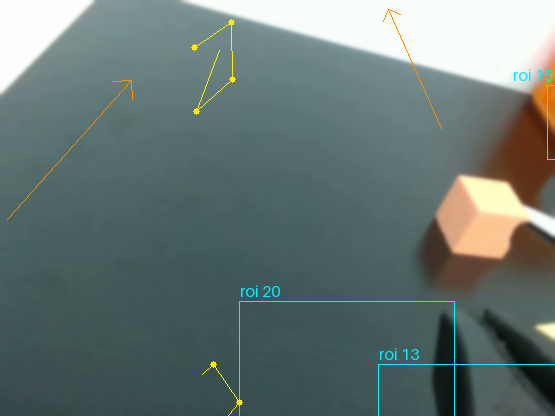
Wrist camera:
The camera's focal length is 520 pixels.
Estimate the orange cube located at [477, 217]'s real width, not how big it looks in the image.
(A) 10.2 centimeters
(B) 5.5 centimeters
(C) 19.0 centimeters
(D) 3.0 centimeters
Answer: B
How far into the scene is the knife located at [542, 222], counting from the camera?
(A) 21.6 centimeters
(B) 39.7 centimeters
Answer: B
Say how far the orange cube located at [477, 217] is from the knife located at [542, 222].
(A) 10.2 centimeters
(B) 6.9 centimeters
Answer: A
